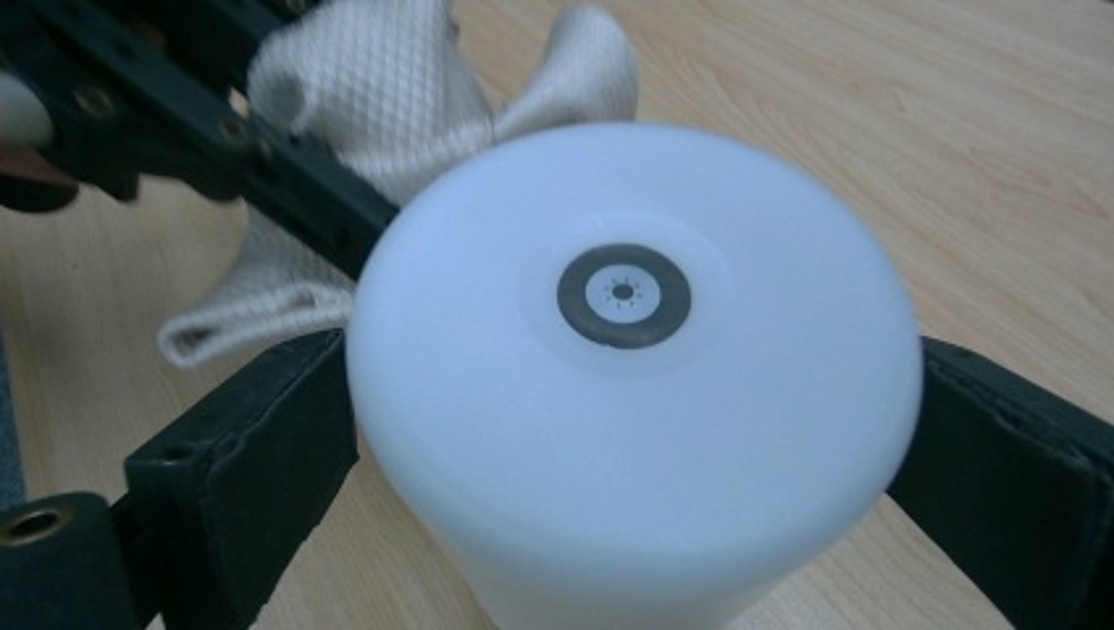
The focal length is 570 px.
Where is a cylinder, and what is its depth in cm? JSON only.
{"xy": [631, 395], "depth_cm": 6.2}
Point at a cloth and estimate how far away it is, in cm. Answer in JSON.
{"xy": [395, 90], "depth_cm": 12.3}
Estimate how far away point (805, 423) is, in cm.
5.9
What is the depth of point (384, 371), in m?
0.065
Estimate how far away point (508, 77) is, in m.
0.332
